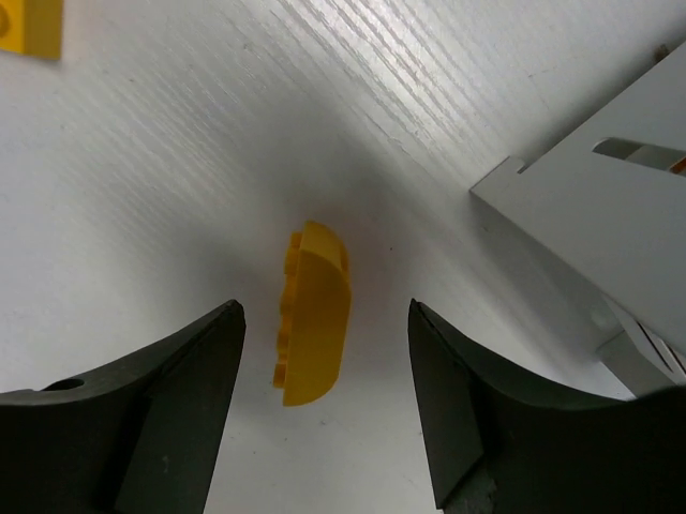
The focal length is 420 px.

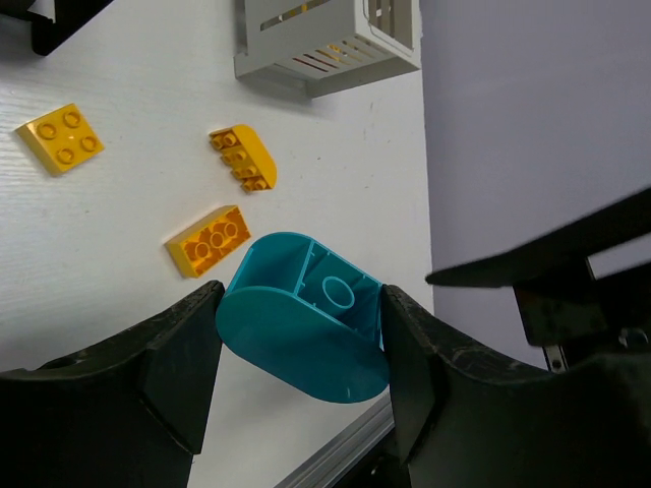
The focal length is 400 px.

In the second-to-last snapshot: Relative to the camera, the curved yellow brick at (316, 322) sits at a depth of 14 centimeters.
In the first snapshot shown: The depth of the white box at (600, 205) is 10 centimeters.
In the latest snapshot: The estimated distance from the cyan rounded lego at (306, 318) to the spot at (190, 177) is 24 centimeters.
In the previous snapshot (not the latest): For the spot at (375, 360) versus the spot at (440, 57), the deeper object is the spot at (375, 360).
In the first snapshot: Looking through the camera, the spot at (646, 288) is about 8 centimeters away.
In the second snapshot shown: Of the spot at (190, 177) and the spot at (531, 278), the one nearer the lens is the spot at (531, 278).
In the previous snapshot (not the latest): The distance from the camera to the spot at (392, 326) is 18 centimeters.
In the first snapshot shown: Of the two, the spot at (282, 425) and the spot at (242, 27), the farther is the spot at (282, 425).
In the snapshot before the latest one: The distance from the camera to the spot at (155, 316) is 18 centimeters.
